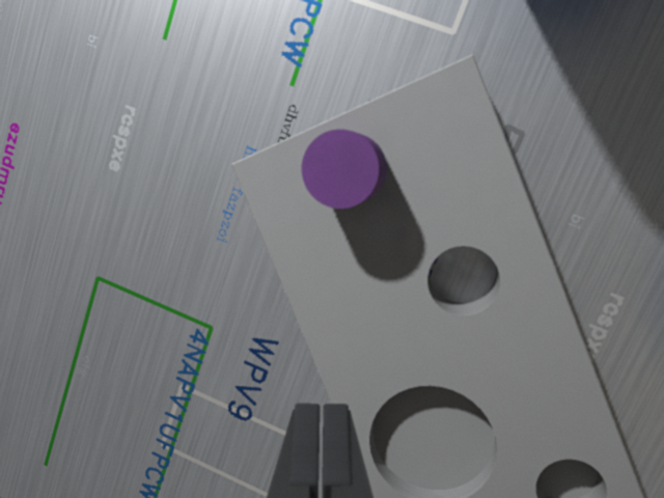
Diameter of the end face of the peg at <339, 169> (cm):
2.3
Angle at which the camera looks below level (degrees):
76
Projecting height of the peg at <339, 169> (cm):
2.2
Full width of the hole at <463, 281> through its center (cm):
2.4
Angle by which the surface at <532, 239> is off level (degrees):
0
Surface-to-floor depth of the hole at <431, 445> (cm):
0.9
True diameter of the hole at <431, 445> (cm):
4.4
